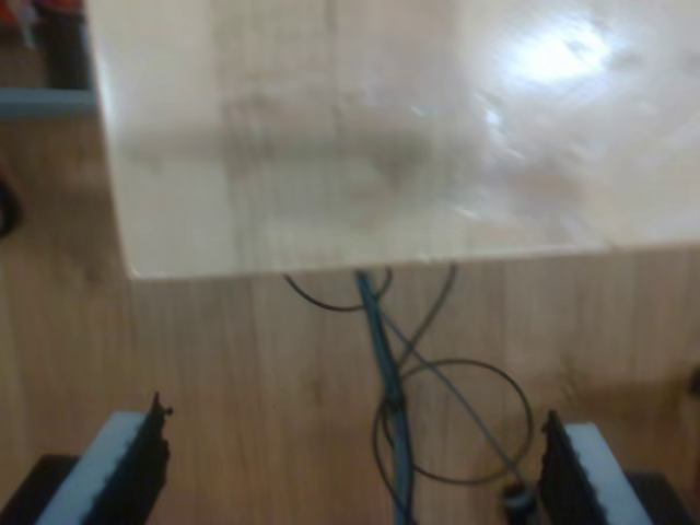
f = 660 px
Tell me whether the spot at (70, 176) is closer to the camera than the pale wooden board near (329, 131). nope
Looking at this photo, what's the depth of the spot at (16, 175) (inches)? Around 39.9 inches.
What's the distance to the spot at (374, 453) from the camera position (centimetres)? Roughly 108.6 centimetres from the viewpoint.
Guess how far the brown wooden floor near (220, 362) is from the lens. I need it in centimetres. The depth is 106.5 centimetres.
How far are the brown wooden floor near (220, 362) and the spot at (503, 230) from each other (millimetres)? They're about 880 millimetres apart.
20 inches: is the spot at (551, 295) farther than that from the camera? yep
